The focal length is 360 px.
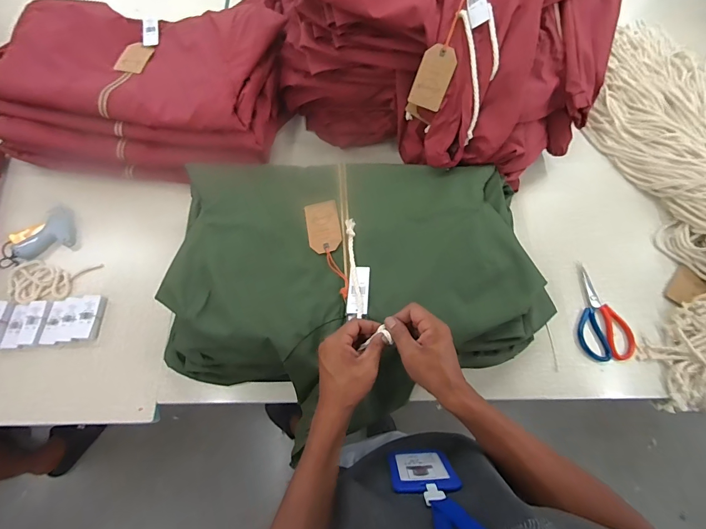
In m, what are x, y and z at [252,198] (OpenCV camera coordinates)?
(-0.181, -0.119, 0.650)

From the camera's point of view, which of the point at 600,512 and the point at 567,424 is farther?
the point at 567,424

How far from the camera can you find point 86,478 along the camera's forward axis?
4.220 feet

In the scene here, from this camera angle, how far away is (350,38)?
653mm

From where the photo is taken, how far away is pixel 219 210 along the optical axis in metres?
0.628

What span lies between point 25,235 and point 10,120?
0.250 metres

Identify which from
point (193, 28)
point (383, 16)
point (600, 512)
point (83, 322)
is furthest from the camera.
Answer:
point (193, 28)

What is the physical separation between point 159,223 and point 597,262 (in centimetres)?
94.9

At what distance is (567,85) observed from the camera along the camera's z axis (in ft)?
2.207

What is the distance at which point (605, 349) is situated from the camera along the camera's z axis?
685 millimetres

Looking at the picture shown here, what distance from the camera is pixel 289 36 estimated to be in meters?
0.721

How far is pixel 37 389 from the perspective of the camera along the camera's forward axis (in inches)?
24.77

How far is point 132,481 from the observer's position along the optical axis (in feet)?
4.049

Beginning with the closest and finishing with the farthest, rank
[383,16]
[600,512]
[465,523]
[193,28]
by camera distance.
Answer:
[465,523] → [600,512] → [383,16] → [193,28]

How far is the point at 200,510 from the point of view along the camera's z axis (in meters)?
1.220

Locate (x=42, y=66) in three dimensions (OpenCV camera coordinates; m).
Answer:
(-0.607, -0.388, 0.703)

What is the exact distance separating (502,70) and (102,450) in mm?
1709

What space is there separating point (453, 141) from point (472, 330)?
0.348 metres

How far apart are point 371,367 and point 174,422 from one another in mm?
1177

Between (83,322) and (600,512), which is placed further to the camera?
(83,322)

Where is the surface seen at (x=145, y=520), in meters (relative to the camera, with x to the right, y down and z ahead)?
(-0.683, 0.845, 1.187)

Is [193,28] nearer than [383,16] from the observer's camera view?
No

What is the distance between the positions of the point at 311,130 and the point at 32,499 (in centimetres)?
149.0
